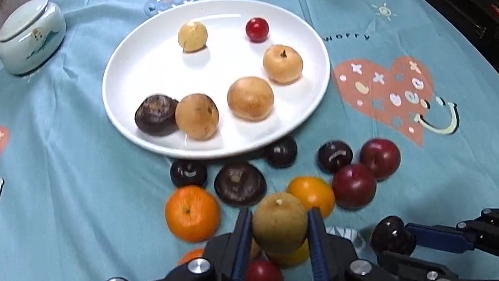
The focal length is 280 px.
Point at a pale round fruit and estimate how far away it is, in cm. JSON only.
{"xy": [249, 96], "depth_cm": 25.4}
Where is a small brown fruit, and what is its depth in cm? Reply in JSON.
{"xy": [282, 61], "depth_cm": 28.5}
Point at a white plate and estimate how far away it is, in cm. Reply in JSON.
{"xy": [149, 63], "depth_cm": 31.0}
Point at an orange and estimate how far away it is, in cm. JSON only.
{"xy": [191, 208], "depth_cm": 19.9}
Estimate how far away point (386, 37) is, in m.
0.377
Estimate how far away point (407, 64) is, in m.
0.351
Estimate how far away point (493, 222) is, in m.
0.155
